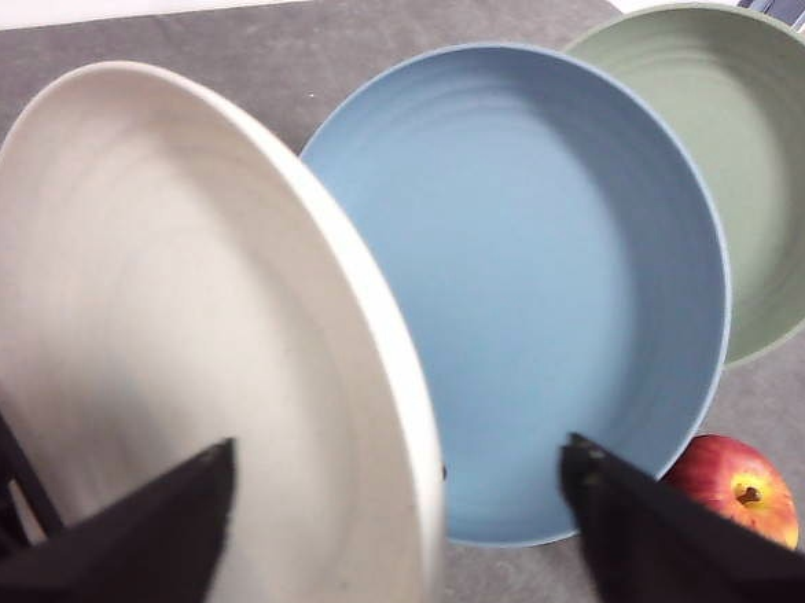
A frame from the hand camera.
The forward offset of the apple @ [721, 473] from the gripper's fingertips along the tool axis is 14.4 cm.
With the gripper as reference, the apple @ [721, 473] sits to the right.
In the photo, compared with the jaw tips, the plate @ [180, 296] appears higher.
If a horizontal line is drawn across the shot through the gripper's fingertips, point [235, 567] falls below it.
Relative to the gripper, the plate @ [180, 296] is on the left.
